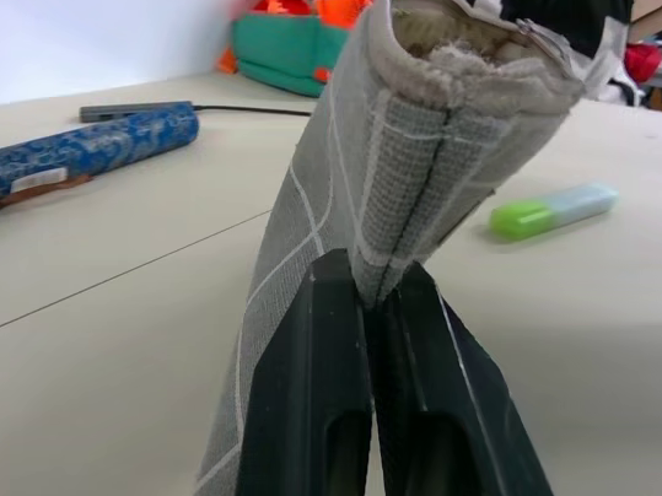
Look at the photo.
i need the depth for the marker near (544, 211)
Reply in plain English.
Roughly 12.5 inches from the viewpoint.
How much farther into the scene does the surface at (109, 198) lie than the pouch near (409, 150)? Reply in plain English.
By about 10.7 inches.
camera distance: the surface at (338, 7) less than the surface at (7, 183)?
No.
